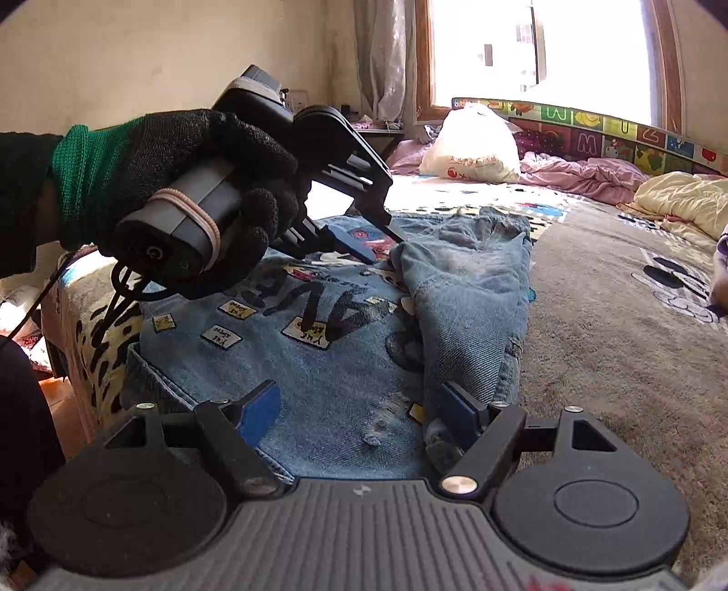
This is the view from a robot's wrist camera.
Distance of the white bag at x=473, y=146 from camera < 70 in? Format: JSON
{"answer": true}
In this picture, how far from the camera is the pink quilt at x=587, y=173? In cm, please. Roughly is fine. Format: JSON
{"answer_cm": 101}
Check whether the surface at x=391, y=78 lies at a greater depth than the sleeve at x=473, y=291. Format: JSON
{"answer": true}
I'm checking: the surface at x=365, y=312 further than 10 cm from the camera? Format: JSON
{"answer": true}
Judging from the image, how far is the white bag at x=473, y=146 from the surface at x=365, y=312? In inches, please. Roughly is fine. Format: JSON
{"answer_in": 44}
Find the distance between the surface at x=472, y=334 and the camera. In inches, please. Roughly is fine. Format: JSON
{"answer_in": 6}
